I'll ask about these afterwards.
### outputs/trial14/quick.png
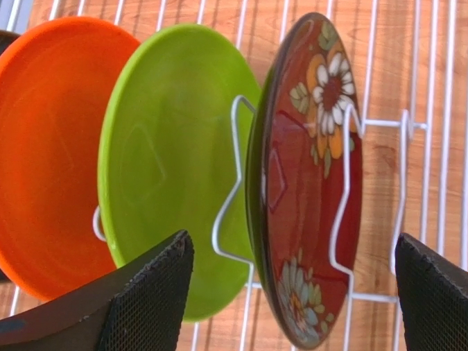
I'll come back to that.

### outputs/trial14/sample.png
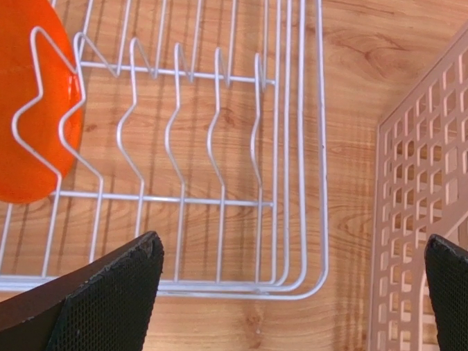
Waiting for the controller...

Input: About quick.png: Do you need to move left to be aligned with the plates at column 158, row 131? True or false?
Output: true
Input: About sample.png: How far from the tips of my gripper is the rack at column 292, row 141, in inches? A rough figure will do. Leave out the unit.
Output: 10
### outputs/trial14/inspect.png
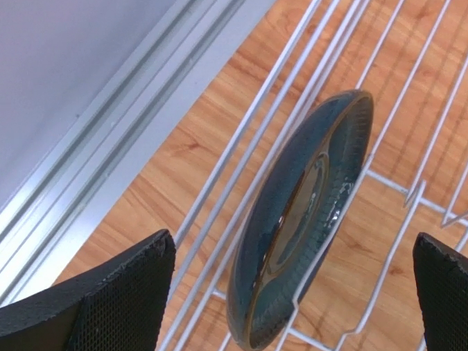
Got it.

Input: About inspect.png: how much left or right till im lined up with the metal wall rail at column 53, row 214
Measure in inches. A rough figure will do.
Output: 6 left
